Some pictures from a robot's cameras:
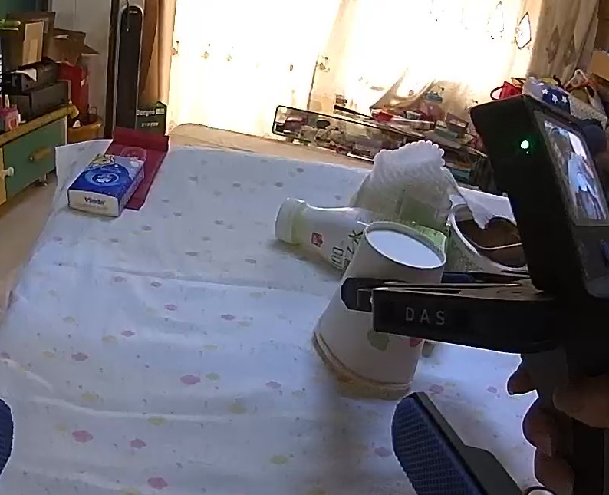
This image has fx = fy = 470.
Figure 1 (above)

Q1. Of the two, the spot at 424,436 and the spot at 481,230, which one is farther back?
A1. spot at 481,230

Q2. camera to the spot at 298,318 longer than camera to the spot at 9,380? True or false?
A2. True.

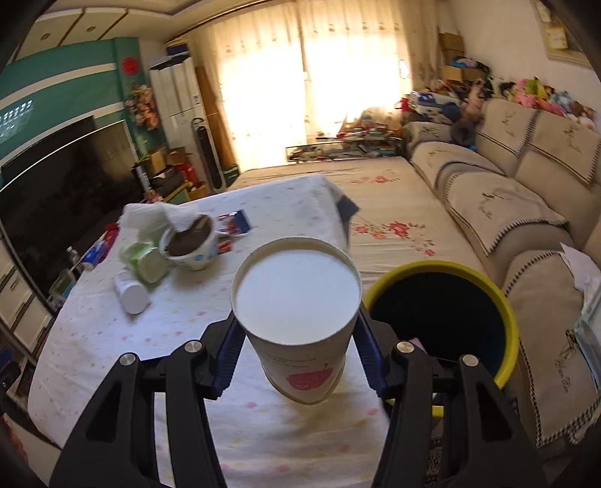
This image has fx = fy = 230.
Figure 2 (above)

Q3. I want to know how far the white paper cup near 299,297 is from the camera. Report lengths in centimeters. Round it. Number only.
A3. 9

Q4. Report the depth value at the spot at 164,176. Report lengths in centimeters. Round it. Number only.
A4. 188

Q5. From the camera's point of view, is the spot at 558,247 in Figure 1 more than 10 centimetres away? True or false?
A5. True.

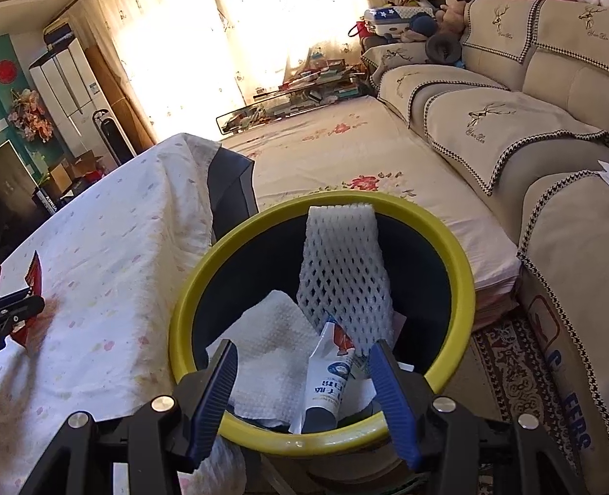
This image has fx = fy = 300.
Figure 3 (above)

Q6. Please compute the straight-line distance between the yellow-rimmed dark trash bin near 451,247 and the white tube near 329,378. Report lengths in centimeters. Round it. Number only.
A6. 13

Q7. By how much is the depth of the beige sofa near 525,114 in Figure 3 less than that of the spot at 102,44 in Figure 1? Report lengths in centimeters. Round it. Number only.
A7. 151

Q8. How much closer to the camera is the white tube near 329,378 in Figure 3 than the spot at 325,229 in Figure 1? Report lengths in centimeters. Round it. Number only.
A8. 22

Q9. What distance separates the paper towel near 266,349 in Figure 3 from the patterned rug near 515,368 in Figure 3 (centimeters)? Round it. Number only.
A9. 81

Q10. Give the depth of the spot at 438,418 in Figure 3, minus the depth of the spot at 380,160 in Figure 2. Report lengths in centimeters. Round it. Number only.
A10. -208

